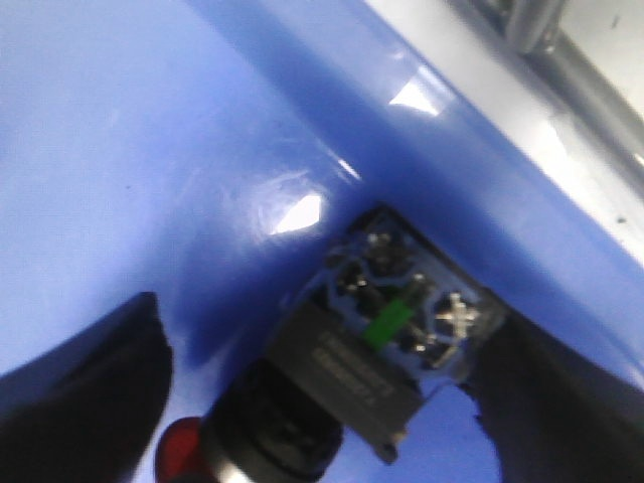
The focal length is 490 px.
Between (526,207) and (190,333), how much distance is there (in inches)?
3.25

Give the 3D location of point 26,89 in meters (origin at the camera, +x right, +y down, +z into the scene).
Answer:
(-0.069, -0.031, 0.118)

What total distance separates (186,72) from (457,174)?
6.6 centimetres

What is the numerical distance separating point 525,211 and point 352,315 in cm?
3.6

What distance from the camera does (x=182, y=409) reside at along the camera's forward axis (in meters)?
0.13

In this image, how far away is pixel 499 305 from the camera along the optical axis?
101mm

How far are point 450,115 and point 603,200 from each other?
0.05 meters

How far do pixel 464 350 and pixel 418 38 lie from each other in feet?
0.22

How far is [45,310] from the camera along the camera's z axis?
0.409 ft

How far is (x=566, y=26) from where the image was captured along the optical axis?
0.11 meters

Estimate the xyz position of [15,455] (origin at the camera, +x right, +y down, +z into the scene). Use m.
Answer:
(-0.038, 0.029, 0.062)

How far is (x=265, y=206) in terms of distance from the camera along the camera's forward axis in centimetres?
11.7

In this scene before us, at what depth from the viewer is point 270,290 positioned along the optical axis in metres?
0.12

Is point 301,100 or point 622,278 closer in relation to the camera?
point 622,278

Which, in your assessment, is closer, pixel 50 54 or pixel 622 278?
pixel 622 278

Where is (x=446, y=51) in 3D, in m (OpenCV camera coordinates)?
(0.028, -0.038, 0.112)

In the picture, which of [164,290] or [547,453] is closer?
[547,453]

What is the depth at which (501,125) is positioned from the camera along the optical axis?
0.11m

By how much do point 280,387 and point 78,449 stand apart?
0.04 m

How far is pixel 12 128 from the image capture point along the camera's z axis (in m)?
0.12

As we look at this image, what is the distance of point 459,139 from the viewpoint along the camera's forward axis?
0.283 feet
